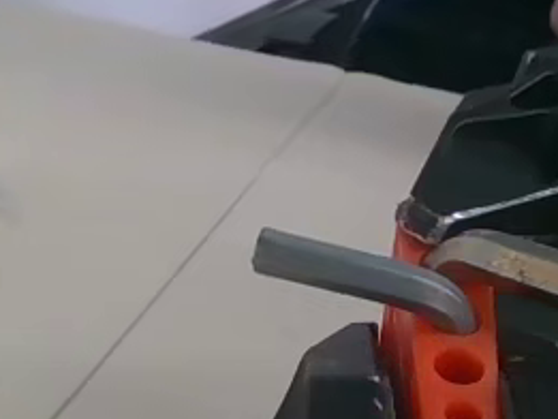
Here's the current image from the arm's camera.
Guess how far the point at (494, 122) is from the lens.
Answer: About 10.9 cm from the camera.
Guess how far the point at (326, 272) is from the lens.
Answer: About 8.2 cm from the camera.
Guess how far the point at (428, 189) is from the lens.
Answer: About 9.1 cm from the camera.
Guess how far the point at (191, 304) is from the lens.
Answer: About 40.4 cm from the camera.
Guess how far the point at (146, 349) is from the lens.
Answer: About 37.2 cm from the camera.
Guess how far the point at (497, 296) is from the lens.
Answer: About 9.0 cm from the camera.
